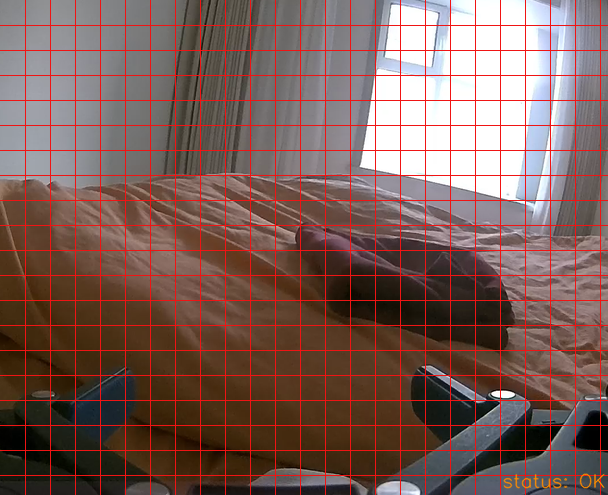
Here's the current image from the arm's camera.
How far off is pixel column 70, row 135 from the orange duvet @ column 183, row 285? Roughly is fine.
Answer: 195 centimetres.
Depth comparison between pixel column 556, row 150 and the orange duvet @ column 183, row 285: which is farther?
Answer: Pixel column 556, row 150.
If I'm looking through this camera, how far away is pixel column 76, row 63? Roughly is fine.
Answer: 181 centimetres.
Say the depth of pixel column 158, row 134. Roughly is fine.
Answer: 283 centimetres.
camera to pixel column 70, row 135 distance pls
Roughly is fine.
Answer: 192 centimetres.
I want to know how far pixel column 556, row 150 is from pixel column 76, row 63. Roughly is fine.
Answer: 307 centimetres.
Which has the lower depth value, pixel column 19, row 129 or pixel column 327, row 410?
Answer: Pixel column 327, row 410.
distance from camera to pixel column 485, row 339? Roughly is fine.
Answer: 42 centimetres.
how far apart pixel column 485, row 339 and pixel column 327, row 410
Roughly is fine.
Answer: 21 centimetres.
